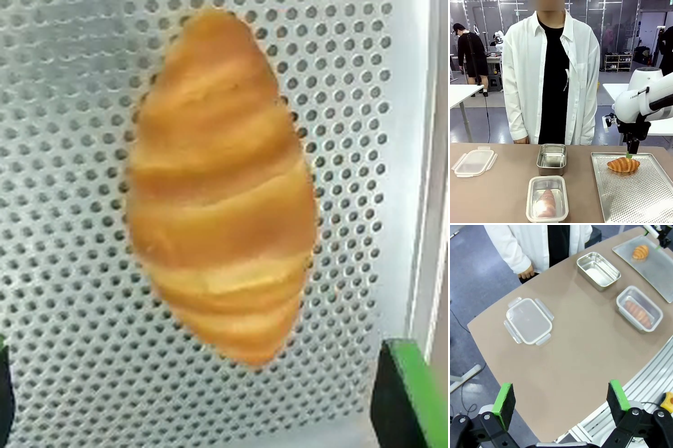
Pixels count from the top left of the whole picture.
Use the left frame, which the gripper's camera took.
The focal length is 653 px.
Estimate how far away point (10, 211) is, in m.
0.251
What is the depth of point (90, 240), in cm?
26.3
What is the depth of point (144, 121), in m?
0.229
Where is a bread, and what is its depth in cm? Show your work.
Position in the image: (220, 184)
Edge pixels: (126, 188), (314, 188)
Size in the image = 314 - 126 = 188 px
Real size ≈ 6.7 cm
Distance = focal length × real size / size in the image = 653 × 6.7 / 188 = 23.3 cm
